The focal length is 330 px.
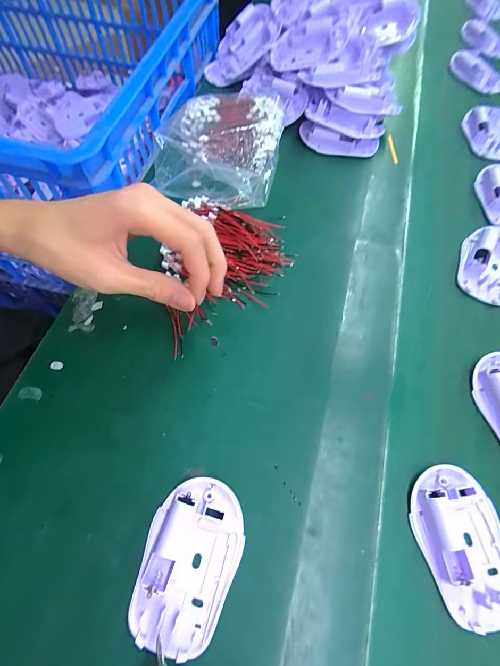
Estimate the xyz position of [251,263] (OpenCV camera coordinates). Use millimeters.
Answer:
(1, -67, 315)

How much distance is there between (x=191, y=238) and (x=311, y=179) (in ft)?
0.773

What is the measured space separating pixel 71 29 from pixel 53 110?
16.4 cm

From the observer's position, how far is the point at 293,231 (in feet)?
1.120

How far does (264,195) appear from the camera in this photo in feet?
1.193

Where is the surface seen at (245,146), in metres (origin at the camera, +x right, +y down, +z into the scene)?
(-0.005, -0.209, 0.368)

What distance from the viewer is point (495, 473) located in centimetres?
25.2

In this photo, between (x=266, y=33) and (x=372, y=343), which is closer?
(x=372, y=343)

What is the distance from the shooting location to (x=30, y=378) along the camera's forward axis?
274mm

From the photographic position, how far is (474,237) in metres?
0.346

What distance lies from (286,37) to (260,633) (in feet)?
2.040

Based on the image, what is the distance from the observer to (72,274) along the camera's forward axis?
21.3 cm

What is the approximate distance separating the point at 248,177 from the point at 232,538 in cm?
35.1

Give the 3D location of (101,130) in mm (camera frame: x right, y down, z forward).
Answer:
(-143, -195, 314)

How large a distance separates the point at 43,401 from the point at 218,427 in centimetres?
14.6

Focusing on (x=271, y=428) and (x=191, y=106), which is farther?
(x=191, y=106)

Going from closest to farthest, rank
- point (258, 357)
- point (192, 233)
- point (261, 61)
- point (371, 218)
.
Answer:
point (192, 233) → point (258, 357) → point (371, 218) → point (261, 61)

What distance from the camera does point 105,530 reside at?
23.2cm

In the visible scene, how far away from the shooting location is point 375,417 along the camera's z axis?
26.3 cm

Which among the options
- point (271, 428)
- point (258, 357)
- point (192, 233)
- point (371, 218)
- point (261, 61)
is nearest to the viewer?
point (192, 233)

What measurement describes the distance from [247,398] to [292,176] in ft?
0.884

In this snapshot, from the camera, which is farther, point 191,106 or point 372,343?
point 191,106

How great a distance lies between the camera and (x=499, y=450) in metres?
0.260
